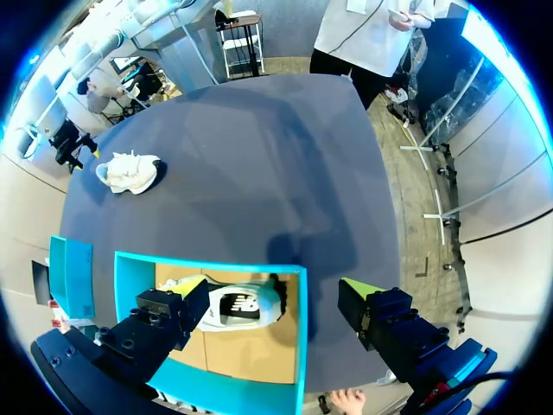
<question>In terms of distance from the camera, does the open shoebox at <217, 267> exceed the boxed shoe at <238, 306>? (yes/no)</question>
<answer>No</answer>
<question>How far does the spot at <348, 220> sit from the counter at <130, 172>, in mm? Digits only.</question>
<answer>591</answer>
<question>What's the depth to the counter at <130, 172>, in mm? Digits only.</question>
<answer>393</answer>
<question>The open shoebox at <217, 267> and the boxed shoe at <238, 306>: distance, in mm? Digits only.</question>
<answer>120</answer>
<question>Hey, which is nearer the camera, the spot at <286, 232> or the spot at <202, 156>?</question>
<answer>spot at <286, 232></answer>
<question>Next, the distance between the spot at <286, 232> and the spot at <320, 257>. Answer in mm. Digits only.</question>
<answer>89</answer>
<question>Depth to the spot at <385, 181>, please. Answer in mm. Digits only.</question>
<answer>395</answer>
